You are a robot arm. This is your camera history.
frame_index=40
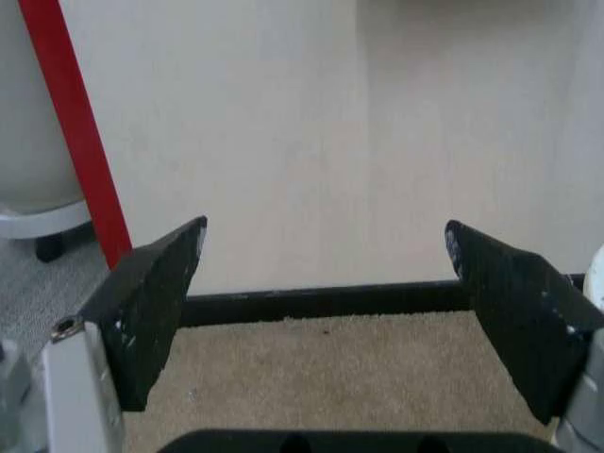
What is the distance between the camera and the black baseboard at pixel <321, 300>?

It's roughly 57.4 cm from the lens.

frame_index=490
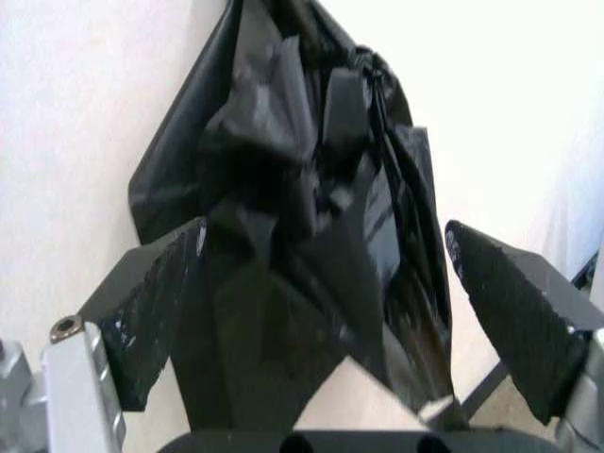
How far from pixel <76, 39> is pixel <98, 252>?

Around 13.2 cm.

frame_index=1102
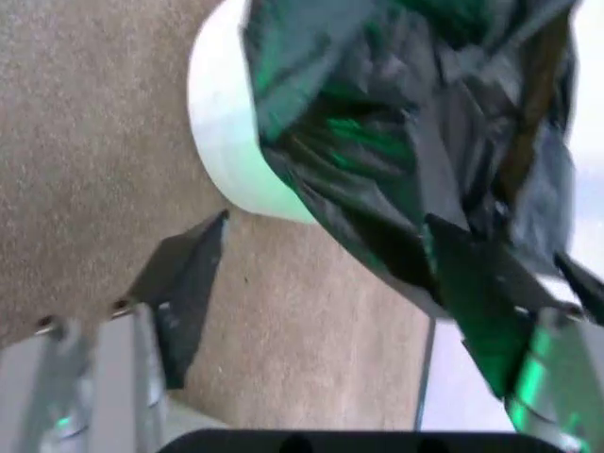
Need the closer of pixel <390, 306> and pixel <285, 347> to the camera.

Looks like pixel <285, 347>.

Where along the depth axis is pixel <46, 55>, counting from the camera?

Maybe 25.4 cm.

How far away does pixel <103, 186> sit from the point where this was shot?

Around 28.7 cm.

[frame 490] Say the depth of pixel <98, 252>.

Depth: 27.2 cm.

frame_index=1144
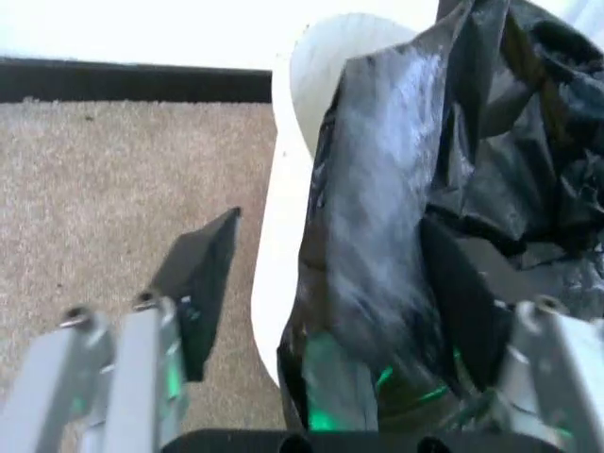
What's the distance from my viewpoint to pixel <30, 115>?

Looks like 43.6 cm.

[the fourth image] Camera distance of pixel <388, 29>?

30.4 cm, roughly.

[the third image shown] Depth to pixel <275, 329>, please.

Somewhere near 45.9 cm.

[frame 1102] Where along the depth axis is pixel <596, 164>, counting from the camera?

76.3 cm from the camera.

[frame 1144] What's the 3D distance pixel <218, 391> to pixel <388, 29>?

Estimated: 34.5 cm.

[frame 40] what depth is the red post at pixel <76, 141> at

Depth: 60.2 cm.

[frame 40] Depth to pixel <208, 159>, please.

Somewhere near 47.2 cm.

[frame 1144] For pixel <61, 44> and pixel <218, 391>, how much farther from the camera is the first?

It's 7.3 cm deeper.

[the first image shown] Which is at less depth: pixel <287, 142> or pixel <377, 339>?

The nearer one is pixel <287, 142>.

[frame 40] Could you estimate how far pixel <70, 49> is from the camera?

It's about 54.2 cm away.

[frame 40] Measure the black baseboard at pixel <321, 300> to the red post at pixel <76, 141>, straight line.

approx 54.0 cm

